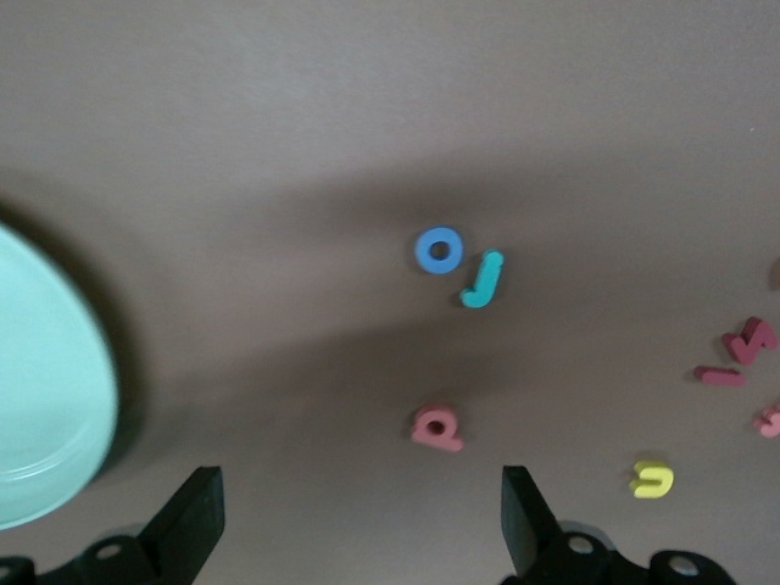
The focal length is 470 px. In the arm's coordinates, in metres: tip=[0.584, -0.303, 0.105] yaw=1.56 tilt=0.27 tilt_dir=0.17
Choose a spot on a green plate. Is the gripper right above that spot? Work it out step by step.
Green plate: at (57, 377)
Going straight down, the gripper lands at: (365, 339)
Gap right in the picture ≈ -0.171 m
Gap up in the picture ≈ -0.013 m
Picture right, in the arm's axes = (cos(yaw), sin(yaw)) = (cos(1.56), sin(1.56)) = (0.011, 1.000)
Picture up, in the arm's axes = (-sin(yaw), cos(yaw)) = (-1.000, 0.011)
Move = gap right × picture right + gap up × picture up = -0.171 × (0.011, 1.000) + (-0.013) × (-1.000, 0.011) = (0.011, -0.171) m
Target = tip + move = (0.584, -0.303) + (0.011, -0.171) = (0.595, -0.474) m
Length of the move = √(0.011² + (-0.171)²) = 0.171 m
Lined up (within 0.02 m)? 0.171 ≥ 0.02, so no
